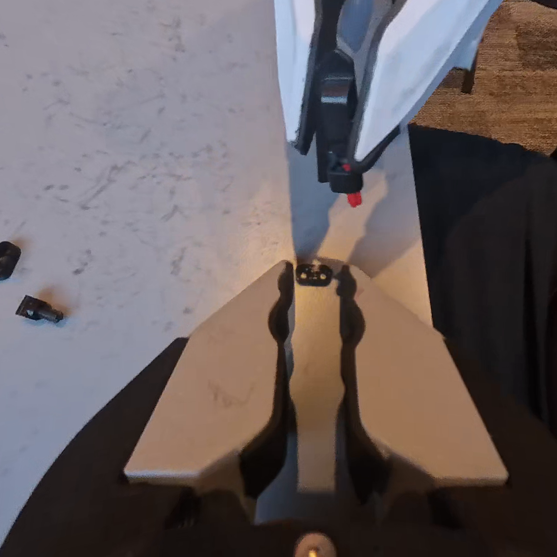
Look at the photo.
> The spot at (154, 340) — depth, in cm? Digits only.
15.0
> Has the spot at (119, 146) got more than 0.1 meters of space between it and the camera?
yes
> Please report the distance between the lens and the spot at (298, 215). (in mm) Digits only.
164
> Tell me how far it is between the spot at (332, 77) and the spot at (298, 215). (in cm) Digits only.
7.5
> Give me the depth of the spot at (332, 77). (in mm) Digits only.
93
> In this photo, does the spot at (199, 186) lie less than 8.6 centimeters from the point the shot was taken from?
no
